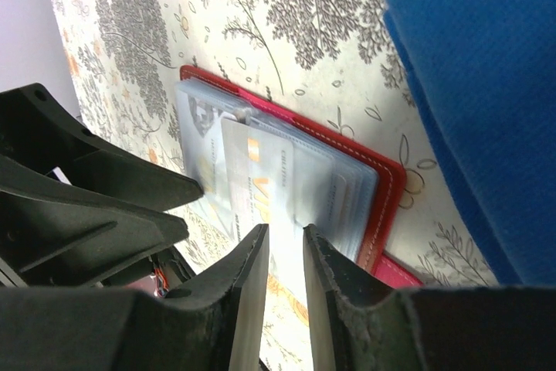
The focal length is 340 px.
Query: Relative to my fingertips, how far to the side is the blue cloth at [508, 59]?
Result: Around 4.0 cm right.
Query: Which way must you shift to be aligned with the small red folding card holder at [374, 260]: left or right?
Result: Going by the photo, right.
